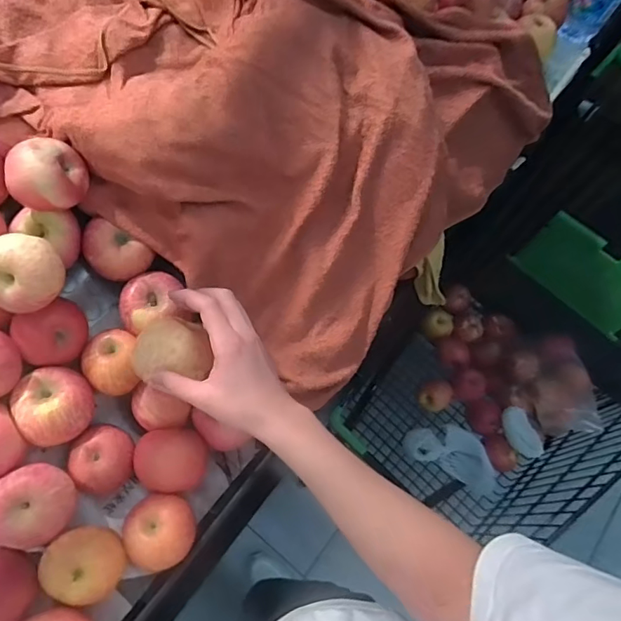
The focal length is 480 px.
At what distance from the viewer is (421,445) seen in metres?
1.02

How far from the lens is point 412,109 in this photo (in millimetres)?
538

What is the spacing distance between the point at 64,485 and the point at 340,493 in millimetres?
277

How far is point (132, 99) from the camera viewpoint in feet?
1.50

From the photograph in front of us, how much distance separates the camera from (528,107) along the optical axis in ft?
2.35

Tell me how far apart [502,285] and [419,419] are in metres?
0.58

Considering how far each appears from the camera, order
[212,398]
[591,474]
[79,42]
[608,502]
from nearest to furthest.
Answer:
[212,398] < [79,42] < [591,474] < [608,502]

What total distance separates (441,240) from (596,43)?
1.987 ft

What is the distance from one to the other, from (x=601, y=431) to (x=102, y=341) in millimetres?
872

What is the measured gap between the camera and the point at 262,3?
21.11 inches

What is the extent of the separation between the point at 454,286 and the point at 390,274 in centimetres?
65.4

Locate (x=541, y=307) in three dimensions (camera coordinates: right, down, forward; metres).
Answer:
(0.553, -0.005, 1.264)

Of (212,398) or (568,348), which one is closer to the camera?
(212,398)

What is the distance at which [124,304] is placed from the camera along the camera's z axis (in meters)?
0.52

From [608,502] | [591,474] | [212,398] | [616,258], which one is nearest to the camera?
[212,398]

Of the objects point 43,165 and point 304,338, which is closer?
point 43,165

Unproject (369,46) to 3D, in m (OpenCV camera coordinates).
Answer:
(0.059, -0.284, 0.537)

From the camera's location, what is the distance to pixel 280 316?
52.9cm

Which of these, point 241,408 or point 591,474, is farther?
point 591,474

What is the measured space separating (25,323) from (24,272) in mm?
77

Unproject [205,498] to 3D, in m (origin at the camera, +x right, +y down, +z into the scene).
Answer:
(-0.121, 0.212, 0.525)

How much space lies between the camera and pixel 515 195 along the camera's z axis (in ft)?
4.25

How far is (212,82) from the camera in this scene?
1.625 ft
